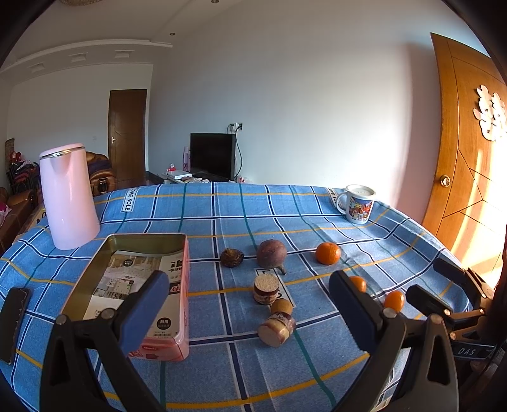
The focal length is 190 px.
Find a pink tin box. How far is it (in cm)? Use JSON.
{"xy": [124, 262], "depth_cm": 28.1}
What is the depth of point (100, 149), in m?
2.963
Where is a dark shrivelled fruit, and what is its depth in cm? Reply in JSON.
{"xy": [272, 252], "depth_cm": 29.2}
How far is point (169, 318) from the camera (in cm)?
19.7
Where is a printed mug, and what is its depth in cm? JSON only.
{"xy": [358, 208], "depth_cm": 48.8}
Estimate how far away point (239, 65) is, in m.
1.523
